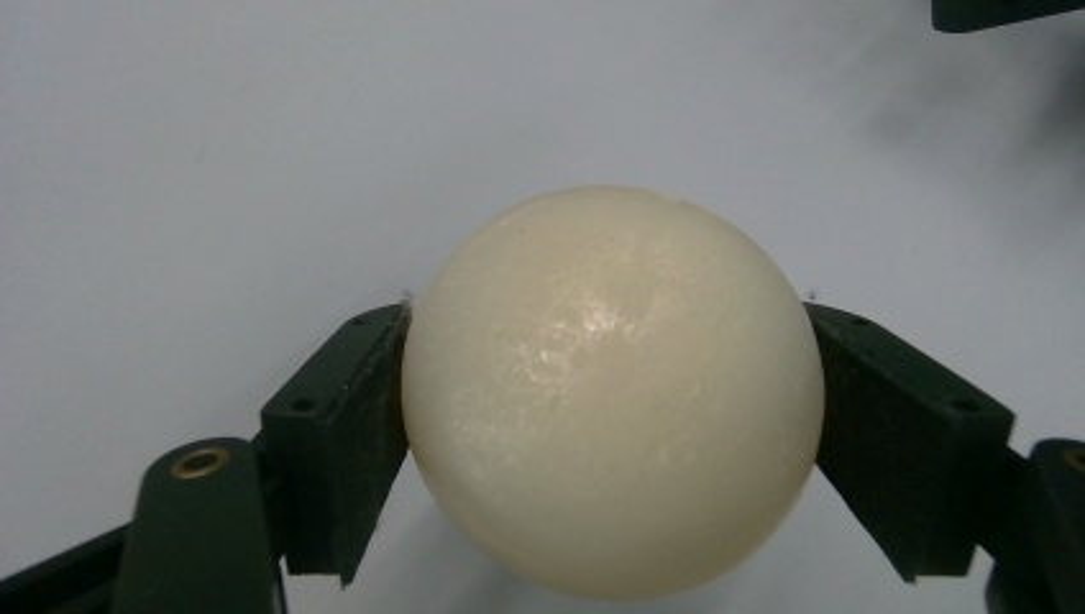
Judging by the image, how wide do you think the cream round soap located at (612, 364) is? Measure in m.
0.060
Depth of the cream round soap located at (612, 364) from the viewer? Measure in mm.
73
